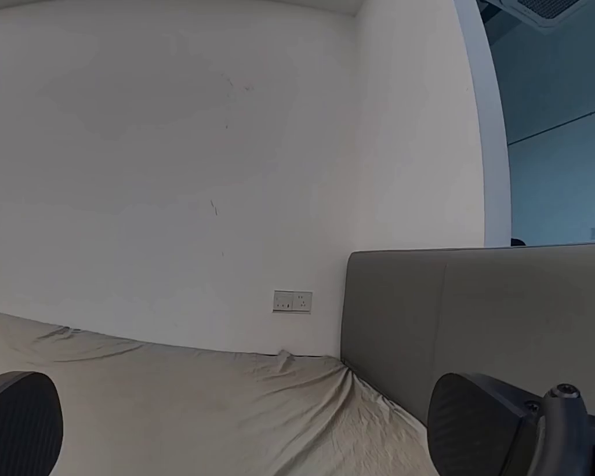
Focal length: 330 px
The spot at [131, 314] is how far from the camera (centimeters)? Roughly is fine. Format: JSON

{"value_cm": 132}

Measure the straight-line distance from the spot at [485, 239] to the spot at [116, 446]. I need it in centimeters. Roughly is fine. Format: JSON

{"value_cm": 99}

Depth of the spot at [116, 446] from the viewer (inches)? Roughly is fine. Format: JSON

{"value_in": 22}

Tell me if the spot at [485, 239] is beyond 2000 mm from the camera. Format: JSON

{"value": false}

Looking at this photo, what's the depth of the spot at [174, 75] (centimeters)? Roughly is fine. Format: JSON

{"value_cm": 141}

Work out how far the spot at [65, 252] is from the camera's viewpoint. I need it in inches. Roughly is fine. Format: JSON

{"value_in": 50}

